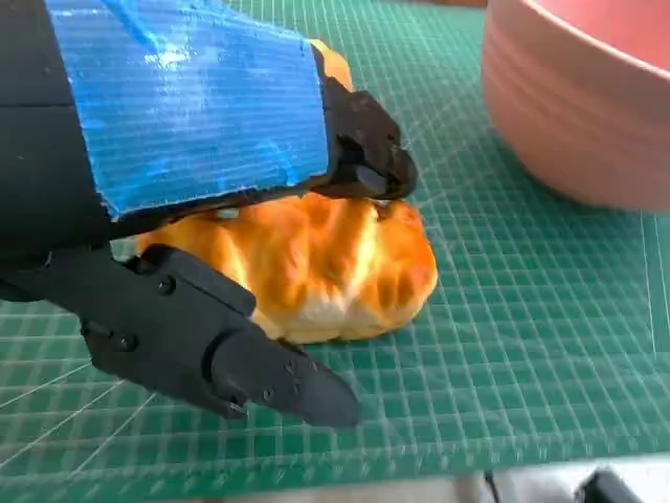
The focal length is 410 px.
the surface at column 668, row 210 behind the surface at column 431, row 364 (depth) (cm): 3.9
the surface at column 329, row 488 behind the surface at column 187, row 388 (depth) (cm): 4.9
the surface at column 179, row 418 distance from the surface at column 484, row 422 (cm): 10.7
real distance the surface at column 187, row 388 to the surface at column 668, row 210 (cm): 23.2
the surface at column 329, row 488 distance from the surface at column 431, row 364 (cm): 6.0
